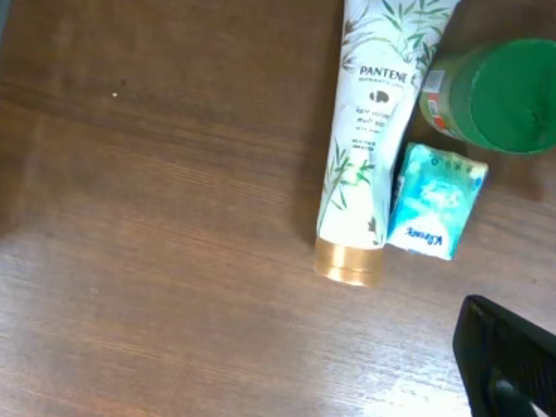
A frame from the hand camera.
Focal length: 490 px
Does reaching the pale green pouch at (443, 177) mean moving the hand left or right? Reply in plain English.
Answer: To line up with the pale green pouch at (443, 177), the gripper must shift right.
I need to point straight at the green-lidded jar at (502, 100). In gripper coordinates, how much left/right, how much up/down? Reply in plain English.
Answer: The alignment correction needed for the green-lidded jar at (502, 100) in the gripper's frame is 16.1 centimeters right and 2.1 centimeters down.
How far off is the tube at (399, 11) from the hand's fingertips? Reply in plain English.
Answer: The gap from the gripper tips to the tube at (399, 11) is around 29.2 centimeters.
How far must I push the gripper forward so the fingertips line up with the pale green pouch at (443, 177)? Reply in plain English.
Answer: Looking down the gripper's axis, the fingertips are behind the pale green pouch at (443, 177) by 22.4 centimeters.
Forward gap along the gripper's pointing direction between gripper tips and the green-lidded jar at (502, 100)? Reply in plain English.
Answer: The green-lidded jar at (502, 100) lies ahead of the gripper tips, along the gripper axis, by 19.0 centimeters.
